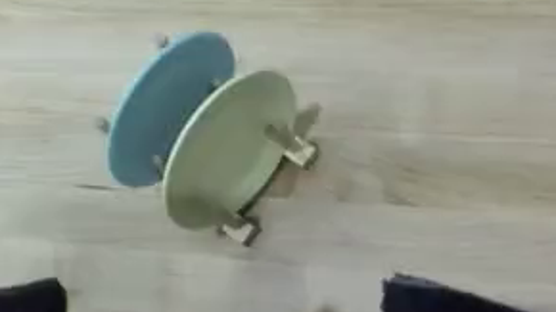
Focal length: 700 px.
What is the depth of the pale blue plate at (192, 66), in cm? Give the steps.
Actual span ~ 10.6 cm
Edge pixels: (114, 177), (214, 33)
Span in pixels = sqrt((214 - 114)**2 + (177 - 33)**2) = 175 px
Depth = focal length * actual span / span in pixels = 700 * 10.6 / 175 = 42.4 cm
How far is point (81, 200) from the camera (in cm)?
53.6
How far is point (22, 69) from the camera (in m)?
0.567
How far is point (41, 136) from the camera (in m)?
0.553
